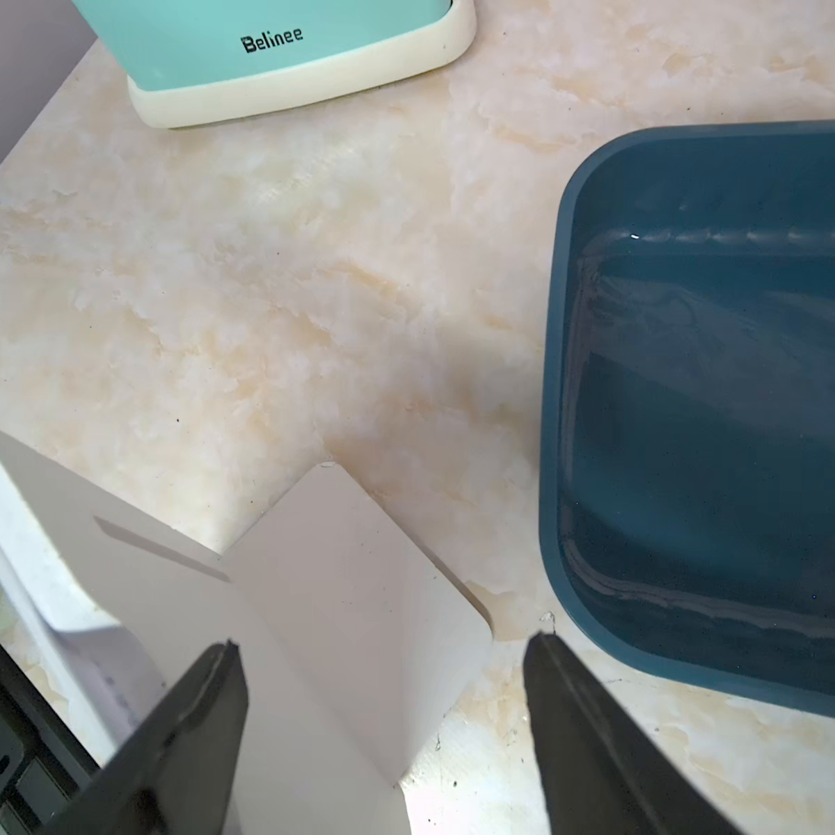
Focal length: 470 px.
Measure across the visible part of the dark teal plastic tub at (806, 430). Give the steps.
Physical size: about 25.1 cm
Edges: (804, 123), (804, 709)
Apparent size = 709 - 123 = 586 px
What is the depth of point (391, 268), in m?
0.337
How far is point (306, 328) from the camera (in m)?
0.339
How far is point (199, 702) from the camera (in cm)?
7.6
